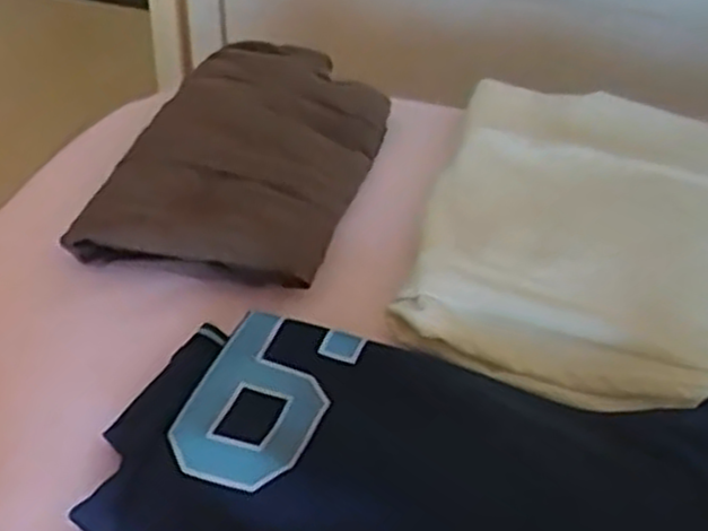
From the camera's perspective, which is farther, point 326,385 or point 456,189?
point 456,189

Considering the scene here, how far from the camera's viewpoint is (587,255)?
50.7cm

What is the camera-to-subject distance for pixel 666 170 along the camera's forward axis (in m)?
0.604

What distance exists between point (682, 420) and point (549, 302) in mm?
105

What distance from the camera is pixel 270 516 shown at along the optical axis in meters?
0.352

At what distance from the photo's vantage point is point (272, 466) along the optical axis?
36.4 cm

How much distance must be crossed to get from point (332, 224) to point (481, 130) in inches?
6.76

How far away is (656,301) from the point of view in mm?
472

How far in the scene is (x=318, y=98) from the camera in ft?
2.003

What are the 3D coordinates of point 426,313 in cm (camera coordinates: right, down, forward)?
(3.8, 2.5, 45.8)

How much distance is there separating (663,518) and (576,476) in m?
0.037

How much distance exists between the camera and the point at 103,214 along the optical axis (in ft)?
1.638

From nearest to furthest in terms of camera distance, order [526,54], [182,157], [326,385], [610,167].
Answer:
[326,385] < [182,157] < [610,167] < [526,54]

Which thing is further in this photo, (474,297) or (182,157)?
(182,157)

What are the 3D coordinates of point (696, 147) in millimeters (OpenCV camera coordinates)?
(244, -84, 627)

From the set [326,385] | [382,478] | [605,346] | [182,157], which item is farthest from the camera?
[182,157]

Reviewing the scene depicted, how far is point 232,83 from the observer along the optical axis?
61.2 centimetres

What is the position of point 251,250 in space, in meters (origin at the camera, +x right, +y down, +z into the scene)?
(-0.057, -0.008, 0.485)

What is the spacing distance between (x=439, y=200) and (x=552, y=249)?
0.255ft

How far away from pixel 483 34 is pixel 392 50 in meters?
0.124

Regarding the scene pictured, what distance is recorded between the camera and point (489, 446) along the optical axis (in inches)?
15.07

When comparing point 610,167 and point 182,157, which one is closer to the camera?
point 182,157

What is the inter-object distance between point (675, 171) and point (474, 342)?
24.8cm
